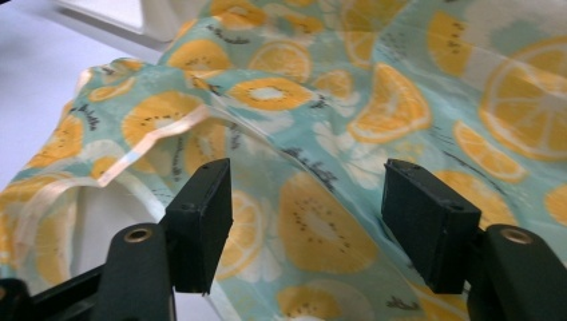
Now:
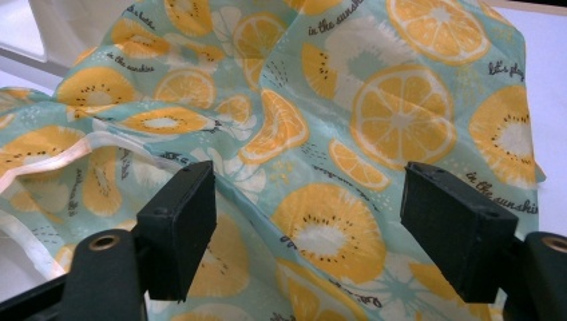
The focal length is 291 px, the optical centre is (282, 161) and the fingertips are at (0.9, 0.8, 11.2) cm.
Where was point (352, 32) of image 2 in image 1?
out of view
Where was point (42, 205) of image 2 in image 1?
[156, 168]
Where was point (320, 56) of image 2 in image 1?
[453, 27]
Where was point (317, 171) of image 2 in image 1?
[448, 158]
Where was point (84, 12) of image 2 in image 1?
out of view
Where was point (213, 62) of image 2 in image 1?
[310, 34]
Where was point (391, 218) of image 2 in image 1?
[533, 217]
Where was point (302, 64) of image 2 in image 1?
[427, 37]
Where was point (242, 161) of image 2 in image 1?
[355, 138]
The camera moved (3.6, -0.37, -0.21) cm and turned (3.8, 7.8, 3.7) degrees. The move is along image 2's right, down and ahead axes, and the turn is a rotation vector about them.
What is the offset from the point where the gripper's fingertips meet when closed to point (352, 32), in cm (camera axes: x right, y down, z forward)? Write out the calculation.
Same point in image 1: out of view, so can't triangulate
Depth by eye ≈ 14.5 cm
Right of the camera = (x - centre x) × depth / focal length = (352 - 282) × 14.5 / 291 = 3.5 cm
Down from the camera = (y - centre y) × depth / focal length = (32 - 161) × 14.5 / 291 = -6.4 cm
From the fingertips = (right, down, depth) - fingertips = (3.5, -6.4, 14.5) - (0.9, 0.8, 11.2) = (2.6, -7.2, 3.3) cm
Between the fingers? no
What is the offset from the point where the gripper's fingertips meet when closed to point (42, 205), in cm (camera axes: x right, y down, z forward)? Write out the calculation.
Same point in image 1: (156, 168)
Lens distortion: small
Without the rotation = (156, 168) rotated by (-3.8, -7.8, -3.7) degrees = (106, 199)
Disparity in x = 106 - 42 = 64 px
Pixels from centre = 106 - 282 = -176 px
Depth = (focal length × move right - pixels from centre × move ahead) / disparity = (291 × 3.6 - (-176) × (-0.21)) / 64 = (1047.6 - 36.96) / 64 = 1010.64 / 64 = 15.8 cm
Right of the camera ≈ -13.2 cm
Down from the camera ≈ 2.4 cm
From the fingertips = (right, down, depth) - fingertips = (-13.2, 2.4, 15.8) - (0.9, 0.8, 11.2) = (-14.1, 1.6, 4.6) cm
Between the fingers? no
